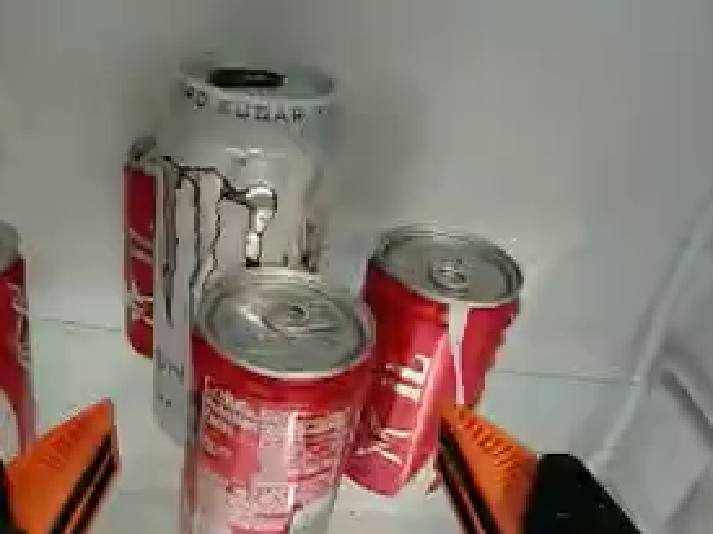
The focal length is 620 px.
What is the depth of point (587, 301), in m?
0.345
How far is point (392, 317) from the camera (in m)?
0.223
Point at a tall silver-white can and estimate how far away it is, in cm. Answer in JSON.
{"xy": [242, 138], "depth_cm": 19.7}
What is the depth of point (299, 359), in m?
0.175
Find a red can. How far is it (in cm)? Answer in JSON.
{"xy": [439, 291], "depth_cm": 21.4}
